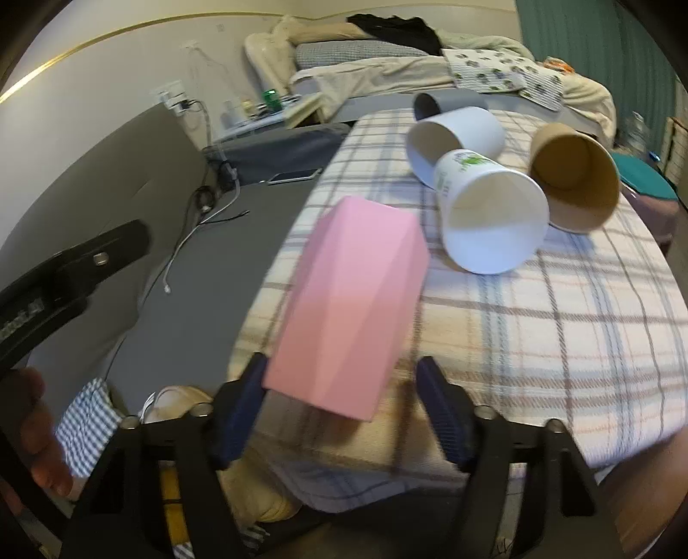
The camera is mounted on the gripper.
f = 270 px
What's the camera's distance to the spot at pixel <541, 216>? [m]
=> 0.122 m.
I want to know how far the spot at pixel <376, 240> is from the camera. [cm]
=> 11.2 cm.
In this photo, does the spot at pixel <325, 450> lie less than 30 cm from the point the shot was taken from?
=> Yep.
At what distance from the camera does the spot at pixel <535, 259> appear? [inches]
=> 6.1 in.
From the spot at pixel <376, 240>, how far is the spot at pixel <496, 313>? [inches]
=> 3.5 in.
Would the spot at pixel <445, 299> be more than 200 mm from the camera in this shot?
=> Nope.
